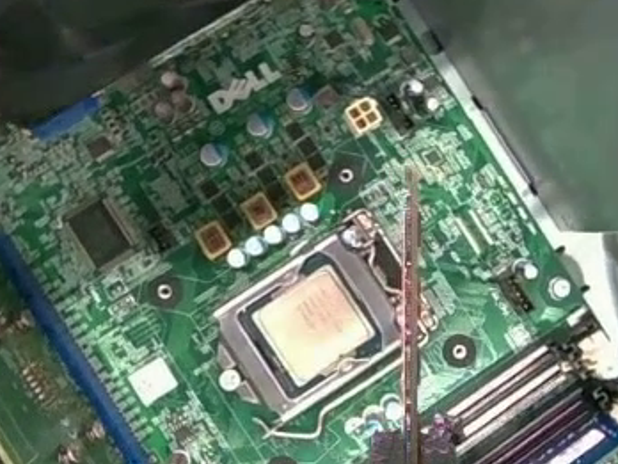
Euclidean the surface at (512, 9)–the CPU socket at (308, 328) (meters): 0.124
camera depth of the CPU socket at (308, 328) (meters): 0.246
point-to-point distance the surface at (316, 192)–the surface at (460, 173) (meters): 0.053
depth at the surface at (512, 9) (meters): 0.191
